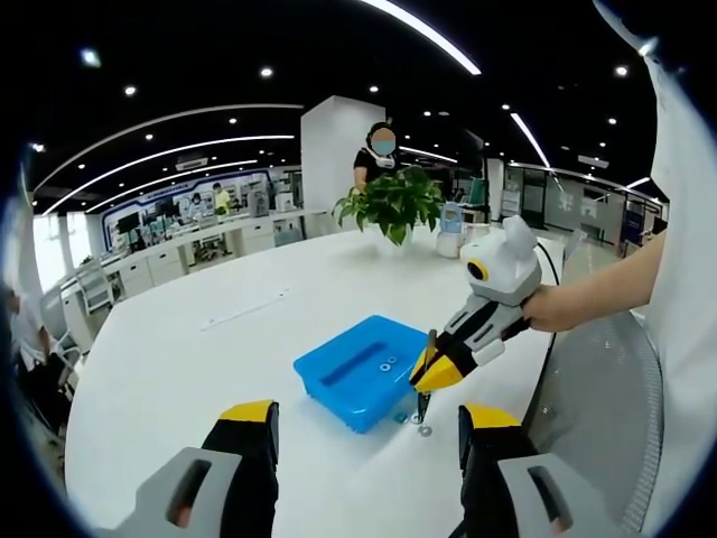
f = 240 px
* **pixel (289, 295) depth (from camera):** 59.3cm.
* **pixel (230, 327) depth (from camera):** 44.9cm.
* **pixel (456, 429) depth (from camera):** 23.6cm.
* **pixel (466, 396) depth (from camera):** 28.2cm.
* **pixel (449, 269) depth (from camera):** 73.3cm.
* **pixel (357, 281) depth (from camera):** 66.2cm.
